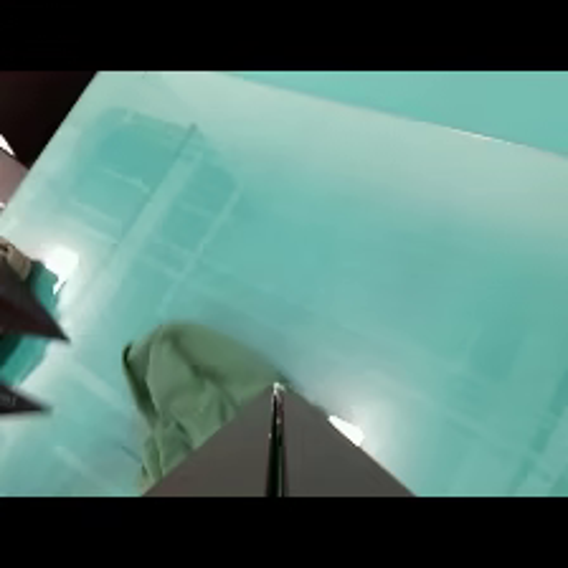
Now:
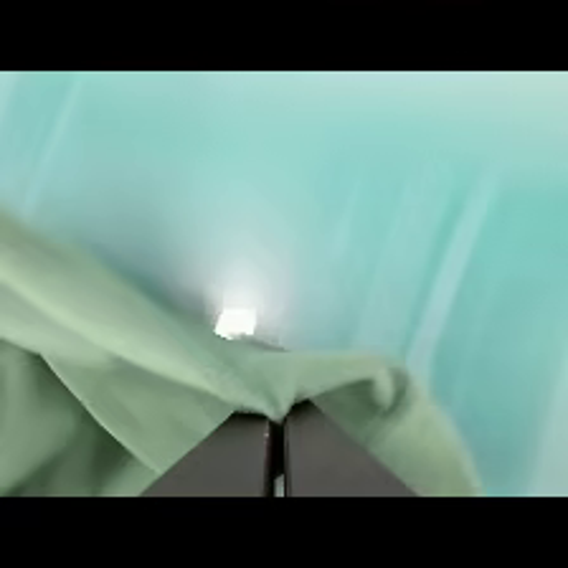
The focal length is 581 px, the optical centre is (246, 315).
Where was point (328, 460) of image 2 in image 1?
on the gripper
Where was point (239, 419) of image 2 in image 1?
on the gripper
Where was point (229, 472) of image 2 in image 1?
on the gripper
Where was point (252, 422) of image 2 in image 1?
on the gripper
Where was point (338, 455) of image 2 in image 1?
on the gripper
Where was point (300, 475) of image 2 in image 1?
on the gripper
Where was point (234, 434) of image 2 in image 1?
on the gripper
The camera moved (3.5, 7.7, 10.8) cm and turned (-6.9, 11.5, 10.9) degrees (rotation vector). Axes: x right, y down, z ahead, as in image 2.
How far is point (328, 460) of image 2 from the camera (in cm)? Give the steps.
In image 1: it moves with the camera, so can't triangulate
Estimated depth: about 11.6 cm
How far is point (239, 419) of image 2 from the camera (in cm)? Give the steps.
In image 1: it moves with the camera, so can't triangulate
Estimated depth: about 14.1 cm
